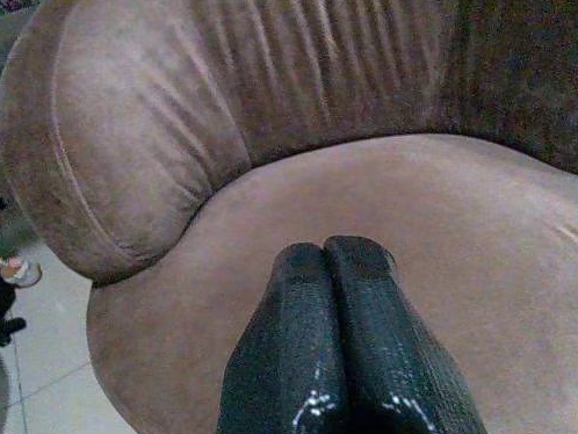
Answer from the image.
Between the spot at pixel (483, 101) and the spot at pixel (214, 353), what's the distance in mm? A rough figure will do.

approximately 531 millimetres

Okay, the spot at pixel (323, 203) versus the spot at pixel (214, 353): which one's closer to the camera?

the spot at pixel (214, 353)

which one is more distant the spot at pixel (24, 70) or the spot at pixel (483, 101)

the spot at pixel (483, 101)

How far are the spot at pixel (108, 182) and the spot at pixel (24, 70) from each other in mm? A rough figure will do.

approximately 163 millimetres

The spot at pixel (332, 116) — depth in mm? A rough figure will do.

approximately 762 millimetres

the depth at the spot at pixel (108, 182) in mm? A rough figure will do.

approximately 565 millimetres

